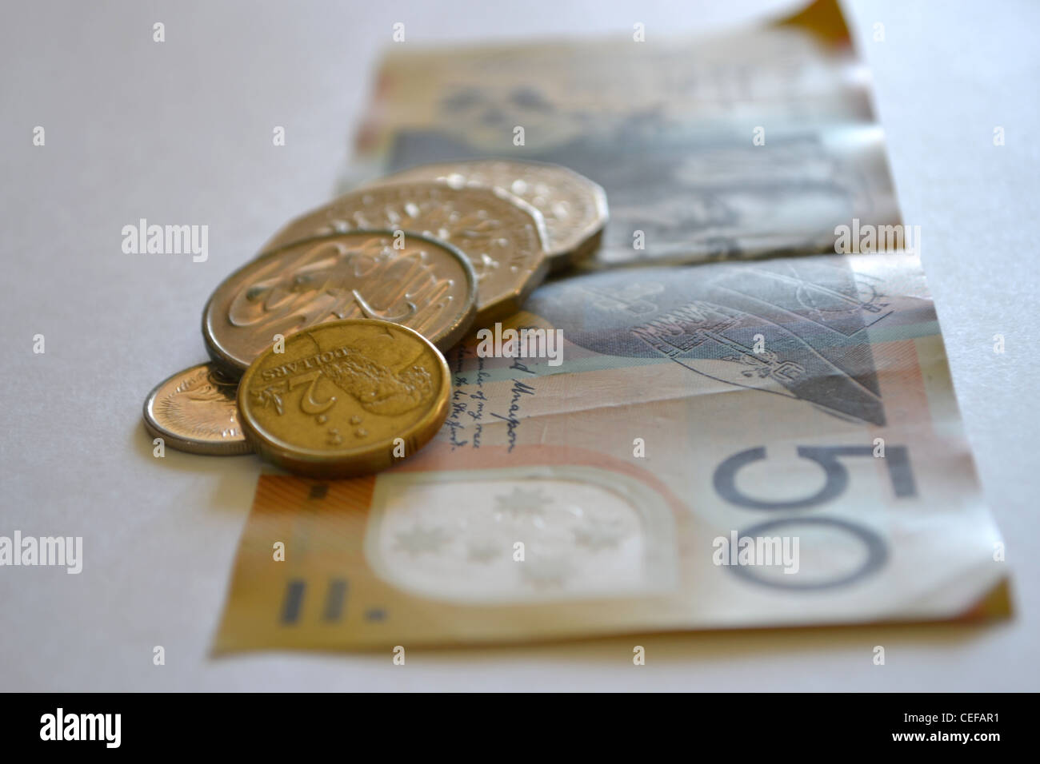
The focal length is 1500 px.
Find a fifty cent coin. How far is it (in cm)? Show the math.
Pixel: (450, 221)
Edge pixels: (298, 217), (545, 255)
Size in pixels = sqrt((545 - 298)^2 + (255 - 217)^2) = 250 px
True size: about 2.8 cm
Distance = focal length * true size / size in pixels = 1500 * 2.8 / 250 = 16.8 cm
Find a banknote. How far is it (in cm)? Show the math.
Pixel: (652, 471)
Edge pixels: (234, 571), (958, 415)
Size in pixels = sqrt((958 - 234)^2 + (571 - 415)^2) = 741 px
True size: about 6.6 cm
Distance = focal length * true size / size in pixels = 1500 * 6.6 / 741 = 13.4 cm
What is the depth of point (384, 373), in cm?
14.0
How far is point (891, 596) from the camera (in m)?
0.121
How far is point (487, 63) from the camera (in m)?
0.221
